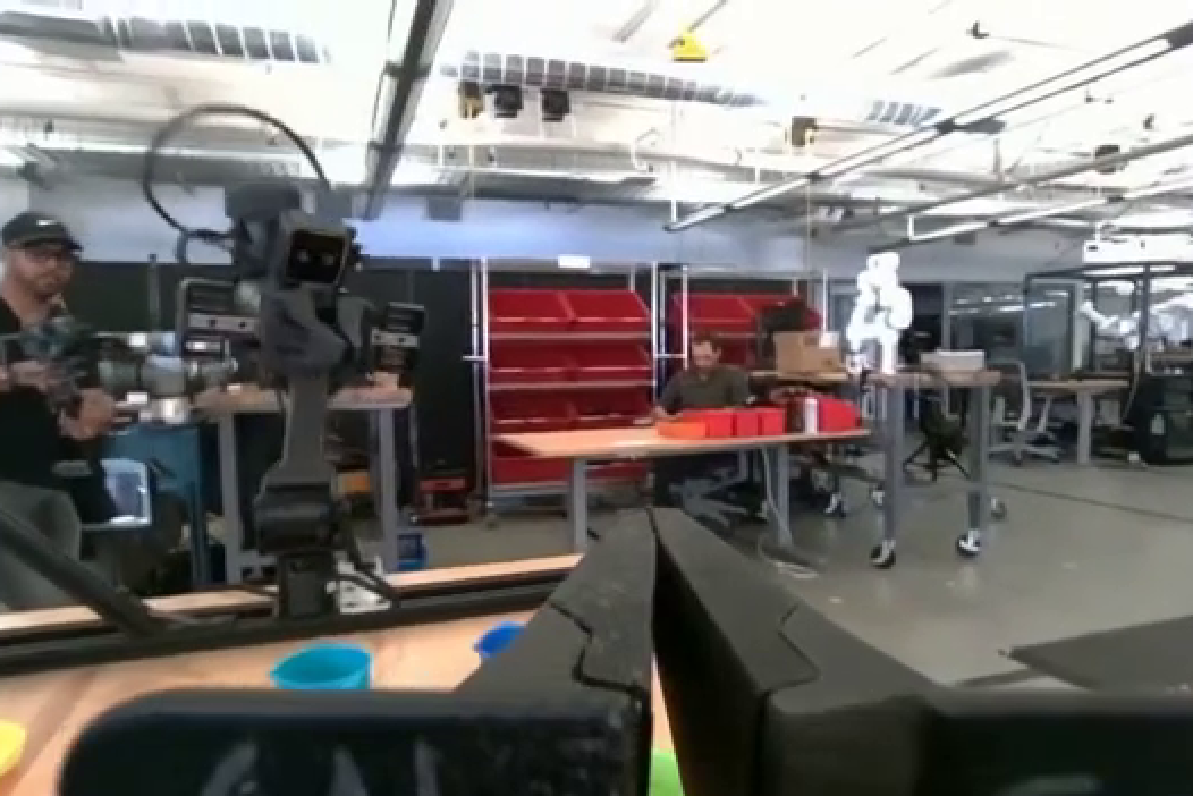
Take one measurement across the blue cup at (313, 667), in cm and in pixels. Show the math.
True span ~ 7.1 cm
Edge pixels: (275, 667), (370, 667)
Span in pixels = 370 - 275 = 95 px
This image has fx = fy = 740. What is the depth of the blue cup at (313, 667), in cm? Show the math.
Distance = focal length * true span / span in pixels = 740 * 7.1 / 95 = 55.3 cm
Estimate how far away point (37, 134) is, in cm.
441.4
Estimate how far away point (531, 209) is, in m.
5.164
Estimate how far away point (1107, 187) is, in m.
5.202
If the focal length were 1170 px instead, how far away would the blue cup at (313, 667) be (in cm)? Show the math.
Distance = focal length * true span / span in pixels = 1170 * 7.1 / 95 = 87.4 cm
